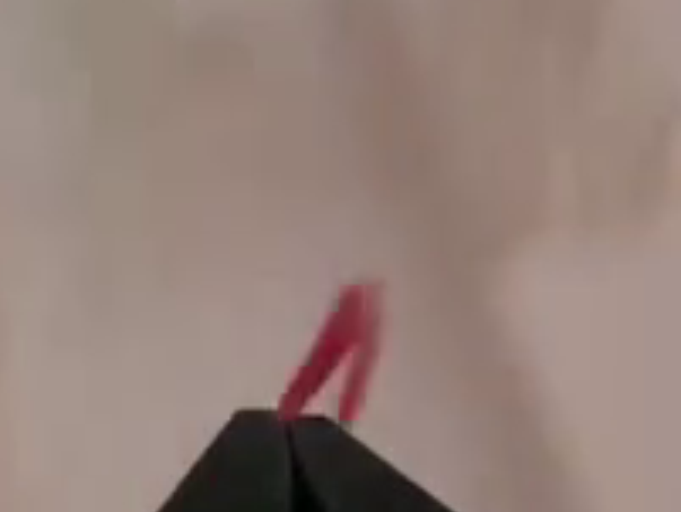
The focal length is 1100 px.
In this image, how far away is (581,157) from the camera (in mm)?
224

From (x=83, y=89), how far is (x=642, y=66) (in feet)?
0.38

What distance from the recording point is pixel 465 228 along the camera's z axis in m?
0.22

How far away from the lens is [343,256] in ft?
0.70

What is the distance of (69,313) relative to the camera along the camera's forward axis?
0.671 ft

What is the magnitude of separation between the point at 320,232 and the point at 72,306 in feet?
0.16

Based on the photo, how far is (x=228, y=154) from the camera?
22.3cm

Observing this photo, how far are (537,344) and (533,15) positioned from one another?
76 millimetres

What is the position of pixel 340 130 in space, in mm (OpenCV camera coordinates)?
(-1, -25, 226)

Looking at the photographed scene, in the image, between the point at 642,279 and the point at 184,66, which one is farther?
the point at 184,66

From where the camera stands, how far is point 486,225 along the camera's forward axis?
0.710 feet

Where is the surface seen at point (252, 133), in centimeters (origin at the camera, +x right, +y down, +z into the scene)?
(-1.9, -2.5, 22.5)

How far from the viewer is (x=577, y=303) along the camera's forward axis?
209mm

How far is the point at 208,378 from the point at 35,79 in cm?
8.0

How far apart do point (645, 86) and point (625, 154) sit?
1.7 centimetres

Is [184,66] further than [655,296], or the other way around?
[184,66]

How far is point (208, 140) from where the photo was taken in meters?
0.22

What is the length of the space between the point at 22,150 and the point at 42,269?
0.094 feet

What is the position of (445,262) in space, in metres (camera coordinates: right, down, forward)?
(0.019, 0.001, 0.212)

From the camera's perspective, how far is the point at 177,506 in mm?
81
